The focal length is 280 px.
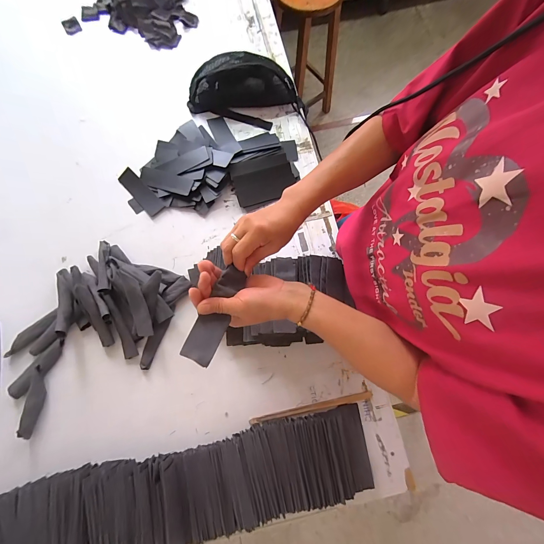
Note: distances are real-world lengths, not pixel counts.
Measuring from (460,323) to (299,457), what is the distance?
453 millimetres

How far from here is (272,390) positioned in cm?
61.6

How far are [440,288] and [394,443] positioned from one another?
496 millimetres

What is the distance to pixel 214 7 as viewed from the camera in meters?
0.86

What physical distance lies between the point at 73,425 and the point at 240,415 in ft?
1.17

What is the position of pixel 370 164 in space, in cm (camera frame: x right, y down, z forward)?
(14.5, -15.8, 40.8)

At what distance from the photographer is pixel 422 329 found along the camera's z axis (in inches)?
11.86

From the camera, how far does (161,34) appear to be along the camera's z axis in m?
0.82

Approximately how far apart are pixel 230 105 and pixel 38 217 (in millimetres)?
596

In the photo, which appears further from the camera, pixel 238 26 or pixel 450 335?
pixel 238 26

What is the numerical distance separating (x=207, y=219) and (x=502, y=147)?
60.1cm

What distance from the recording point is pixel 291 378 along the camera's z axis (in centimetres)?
62.3

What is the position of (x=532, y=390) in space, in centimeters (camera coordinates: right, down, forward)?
(18.5, 8.4, 19.6)

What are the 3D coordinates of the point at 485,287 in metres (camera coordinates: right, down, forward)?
(0.171, 0.013, 0.222)

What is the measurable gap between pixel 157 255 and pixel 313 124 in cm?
143.2

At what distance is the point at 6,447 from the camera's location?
0.59m

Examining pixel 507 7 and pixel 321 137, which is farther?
pixel 321 137

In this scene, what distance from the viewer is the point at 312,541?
132.1cm

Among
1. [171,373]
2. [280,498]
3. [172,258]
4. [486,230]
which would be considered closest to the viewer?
[486,230]

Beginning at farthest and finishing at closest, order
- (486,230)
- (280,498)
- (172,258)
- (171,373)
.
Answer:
(172,258) → (171,373) → (280,498) → (486,230)

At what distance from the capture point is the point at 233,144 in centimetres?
73.6

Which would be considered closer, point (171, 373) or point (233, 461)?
point (233, 461)

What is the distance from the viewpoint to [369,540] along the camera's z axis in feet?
4.37
